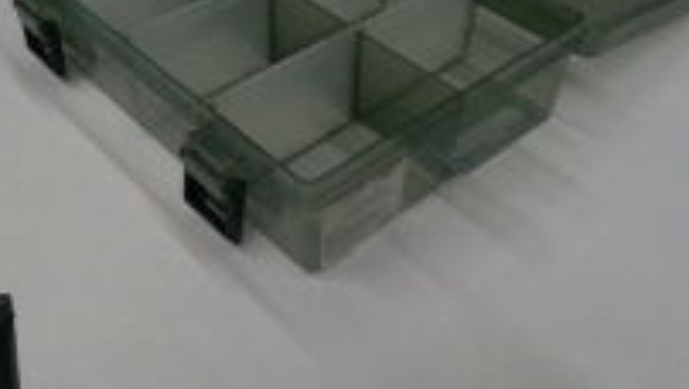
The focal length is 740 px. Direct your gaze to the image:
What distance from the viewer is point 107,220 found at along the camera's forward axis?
9.84 inches

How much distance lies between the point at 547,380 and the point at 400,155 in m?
0.08

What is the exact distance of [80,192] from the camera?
0.849ft

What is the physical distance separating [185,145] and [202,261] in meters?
0.04

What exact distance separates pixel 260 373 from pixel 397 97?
0.350 feet

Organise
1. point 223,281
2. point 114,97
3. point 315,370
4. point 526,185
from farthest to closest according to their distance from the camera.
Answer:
point 114,97 → point 526,185 → point 223,281 → point 315,370

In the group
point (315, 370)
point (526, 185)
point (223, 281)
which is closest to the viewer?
point (315, 370)

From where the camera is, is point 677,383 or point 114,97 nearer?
point 677,383

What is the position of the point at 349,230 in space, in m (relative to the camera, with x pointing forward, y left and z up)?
(0.232, -0.001, -0.012)

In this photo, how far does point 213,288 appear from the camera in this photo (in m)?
0.23

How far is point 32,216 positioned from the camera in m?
0.25

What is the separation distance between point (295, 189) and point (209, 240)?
50mm

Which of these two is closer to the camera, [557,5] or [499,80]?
[499,80]

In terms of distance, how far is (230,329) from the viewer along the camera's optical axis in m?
0.22

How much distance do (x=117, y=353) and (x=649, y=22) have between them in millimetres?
243

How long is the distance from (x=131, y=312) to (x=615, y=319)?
147 millimetres

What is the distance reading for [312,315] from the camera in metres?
0.22

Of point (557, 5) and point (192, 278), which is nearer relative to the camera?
point (192, 278)

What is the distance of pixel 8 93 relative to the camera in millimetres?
300

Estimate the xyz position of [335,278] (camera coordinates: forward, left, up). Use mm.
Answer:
(234, 3, -27)

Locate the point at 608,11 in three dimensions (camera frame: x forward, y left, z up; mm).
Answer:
(340, -115, 79)

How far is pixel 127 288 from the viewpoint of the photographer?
229 mm

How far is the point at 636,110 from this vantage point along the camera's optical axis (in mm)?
297
